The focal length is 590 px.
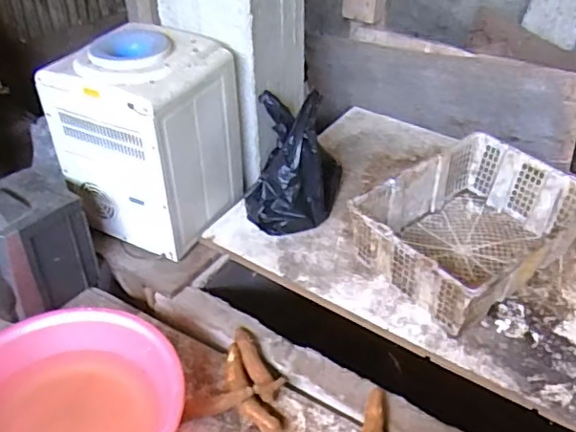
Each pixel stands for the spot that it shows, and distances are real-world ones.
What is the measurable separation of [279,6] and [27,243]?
0.772m

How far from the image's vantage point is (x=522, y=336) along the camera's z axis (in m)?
1.195

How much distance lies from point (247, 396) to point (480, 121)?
1085mm

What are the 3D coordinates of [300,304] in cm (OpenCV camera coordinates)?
(3.0, 21.4, 141.6)

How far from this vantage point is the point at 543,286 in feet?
4.277

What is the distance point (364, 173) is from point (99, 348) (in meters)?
0.848

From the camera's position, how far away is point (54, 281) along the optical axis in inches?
50.00

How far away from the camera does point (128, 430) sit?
1.094 m

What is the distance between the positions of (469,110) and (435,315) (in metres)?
0.758

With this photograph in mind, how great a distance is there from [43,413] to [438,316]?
778 millimetres

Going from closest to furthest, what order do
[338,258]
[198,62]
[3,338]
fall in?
[3,338] < [198,62] < [338,258]

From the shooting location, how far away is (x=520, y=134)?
1.673 m

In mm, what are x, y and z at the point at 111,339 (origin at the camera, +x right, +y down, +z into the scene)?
(-341, 239, 1135)

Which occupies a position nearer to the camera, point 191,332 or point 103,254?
point 191,332

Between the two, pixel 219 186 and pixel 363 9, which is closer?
pixel 219 186

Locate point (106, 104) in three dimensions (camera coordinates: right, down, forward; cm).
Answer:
(-36.7, -22.5, 118.8)

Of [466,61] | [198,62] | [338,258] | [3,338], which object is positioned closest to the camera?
[3,338]

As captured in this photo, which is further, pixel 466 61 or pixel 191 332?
pixel 466 61

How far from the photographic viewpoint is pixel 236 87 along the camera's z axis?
1377 millimetres

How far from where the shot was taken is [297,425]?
3.534ft

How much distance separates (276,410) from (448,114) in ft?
3.527

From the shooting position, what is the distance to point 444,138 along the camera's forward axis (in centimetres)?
177.8

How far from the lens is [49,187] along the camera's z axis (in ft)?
4.178
